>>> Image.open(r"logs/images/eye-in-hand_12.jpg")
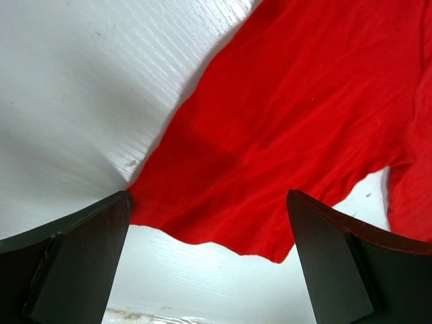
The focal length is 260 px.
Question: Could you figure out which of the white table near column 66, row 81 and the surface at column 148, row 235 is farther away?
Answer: The surface at column 148, row 235, it's more distant.

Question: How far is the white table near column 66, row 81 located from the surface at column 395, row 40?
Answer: I'd say 182 mm.

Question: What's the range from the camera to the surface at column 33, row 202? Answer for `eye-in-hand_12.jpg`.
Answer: Around 133 mm.

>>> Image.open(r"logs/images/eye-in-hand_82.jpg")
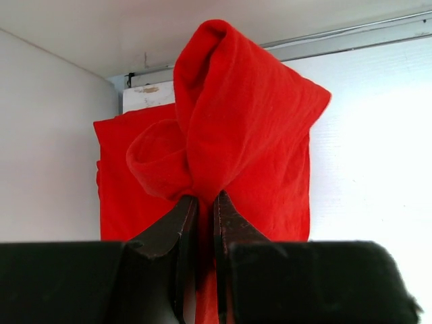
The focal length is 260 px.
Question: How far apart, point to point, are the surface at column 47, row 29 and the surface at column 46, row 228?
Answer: I get 280 mm.

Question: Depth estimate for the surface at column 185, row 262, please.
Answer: The depth is 69 mm.

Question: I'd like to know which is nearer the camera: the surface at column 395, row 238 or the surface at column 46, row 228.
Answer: The surface at column 395, row 238 is closer to the camera.

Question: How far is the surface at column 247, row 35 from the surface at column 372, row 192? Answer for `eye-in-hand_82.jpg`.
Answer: Around 280 mm.

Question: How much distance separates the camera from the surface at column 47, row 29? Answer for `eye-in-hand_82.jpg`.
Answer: About 355 mm from the camera.

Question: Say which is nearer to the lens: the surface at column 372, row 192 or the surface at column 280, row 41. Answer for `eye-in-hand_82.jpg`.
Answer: The nearer one is the surface at column 372, row 192.

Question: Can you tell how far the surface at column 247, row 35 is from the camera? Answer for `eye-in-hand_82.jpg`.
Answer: Estimated at 388 mm.

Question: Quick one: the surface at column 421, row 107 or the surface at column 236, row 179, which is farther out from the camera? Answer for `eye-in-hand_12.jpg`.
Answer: The more distant is the surface at column 421, row 107.

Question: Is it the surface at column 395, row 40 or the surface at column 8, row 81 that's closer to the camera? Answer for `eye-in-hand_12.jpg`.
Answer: The surface at column 8, row 81 is nearer the lens.

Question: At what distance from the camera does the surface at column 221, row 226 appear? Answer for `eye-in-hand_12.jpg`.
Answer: Approximately 191 mm.

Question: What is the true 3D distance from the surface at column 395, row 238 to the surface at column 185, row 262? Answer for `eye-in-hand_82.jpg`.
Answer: It's about 353 mm.

